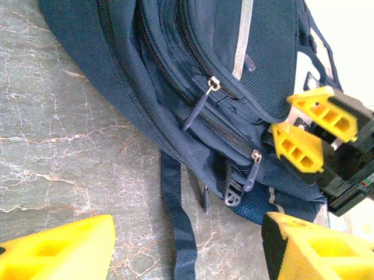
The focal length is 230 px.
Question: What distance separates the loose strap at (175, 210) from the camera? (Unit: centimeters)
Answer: about 21.6 centimeters

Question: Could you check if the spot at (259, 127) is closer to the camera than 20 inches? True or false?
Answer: true

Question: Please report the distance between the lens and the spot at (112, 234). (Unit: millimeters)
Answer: about 95 millimeters

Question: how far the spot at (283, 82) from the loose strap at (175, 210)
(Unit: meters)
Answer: about 0.158 meters

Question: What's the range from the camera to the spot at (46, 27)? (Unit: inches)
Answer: about 6.6 inches

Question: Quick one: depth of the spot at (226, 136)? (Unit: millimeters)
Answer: about 202 millimeters

